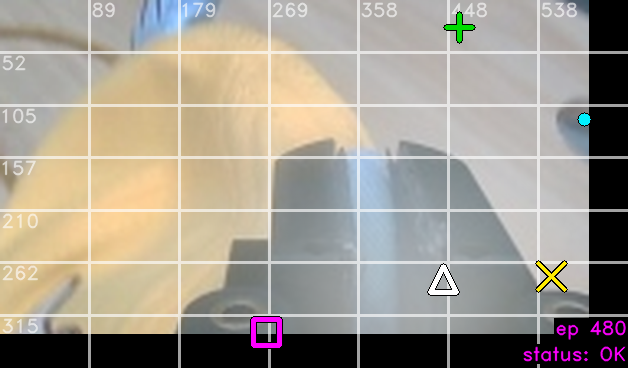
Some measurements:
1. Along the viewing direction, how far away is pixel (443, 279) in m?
0.077 meters
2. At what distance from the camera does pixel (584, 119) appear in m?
0.391 meters
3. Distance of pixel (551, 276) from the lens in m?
0.314 meters
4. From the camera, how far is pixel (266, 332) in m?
0.069 meters
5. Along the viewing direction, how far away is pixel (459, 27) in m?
0.419 meters
